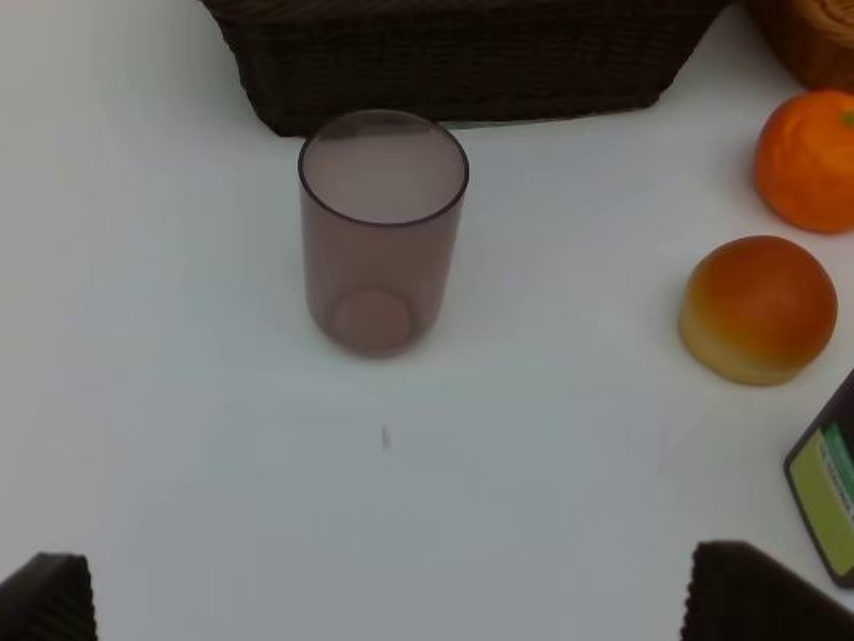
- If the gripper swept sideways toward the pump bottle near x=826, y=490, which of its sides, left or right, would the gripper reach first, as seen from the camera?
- Left
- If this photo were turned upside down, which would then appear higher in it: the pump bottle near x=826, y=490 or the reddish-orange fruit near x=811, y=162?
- The pump bottle
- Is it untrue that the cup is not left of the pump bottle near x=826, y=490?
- Yes
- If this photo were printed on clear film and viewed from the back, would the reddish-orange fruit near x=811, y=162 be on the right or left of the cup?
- Left
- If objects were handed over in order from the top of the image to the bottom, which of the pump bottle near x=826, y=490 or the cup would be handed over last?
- The pump bottle
